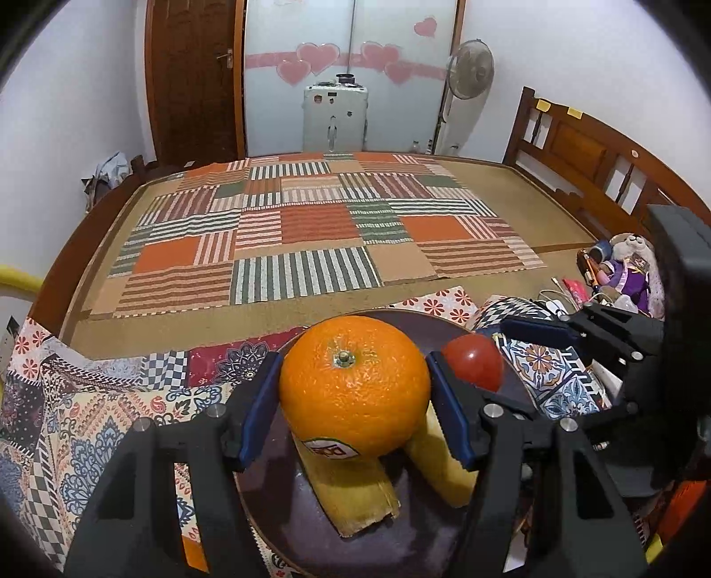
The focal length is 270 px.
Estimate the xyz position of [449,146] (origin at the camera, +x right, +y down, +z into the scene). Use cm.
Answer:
(71.8, -107.3, 182.1)

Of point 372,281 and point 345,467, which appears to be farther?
point 372,281

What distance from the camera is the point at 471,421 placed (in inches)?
2.81

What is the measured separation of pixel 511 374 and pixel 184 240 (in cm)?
71.2

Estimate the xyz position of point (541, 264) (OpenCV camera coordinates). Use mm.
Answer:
(524, -62, 648)

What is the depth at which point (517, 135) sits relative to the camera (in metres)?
1.191

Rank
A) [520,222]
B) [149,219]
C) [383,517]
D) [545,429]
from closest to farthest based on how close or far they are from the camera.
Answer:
[545,429] → [383,517] → [149,219] → [520,222]

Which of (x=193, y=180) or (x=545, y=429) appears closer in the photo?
(x=545, y=429)

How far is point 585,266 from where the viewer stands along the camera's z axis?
65.0 cm

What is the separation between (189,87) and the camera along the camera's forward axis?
5.003ft

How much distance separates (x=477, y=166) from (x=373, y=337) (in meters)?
1.400

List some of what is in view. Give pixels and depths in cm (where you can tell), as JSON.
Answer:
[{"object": "tomato", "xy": [473, 361], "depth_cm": 14.6}, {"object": "striped patchwork mat", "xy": [311, 240], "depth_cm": 61.4}, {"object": "dark round plate", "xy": [400, 547]}, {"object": "patterned patchwork cloth", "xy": [102, 400]}]

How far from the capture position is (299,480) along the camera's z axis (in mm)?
125

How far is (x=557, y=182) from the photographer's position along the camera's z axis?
3.425 ft

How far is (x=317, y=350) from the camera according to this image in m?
0.100

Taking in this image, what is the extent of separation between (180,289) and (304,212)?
37.3 cm

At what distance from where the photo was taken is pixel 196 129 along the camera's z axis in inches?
71.68

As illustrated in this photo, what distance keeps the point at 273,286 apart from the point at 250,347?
5.34 inches
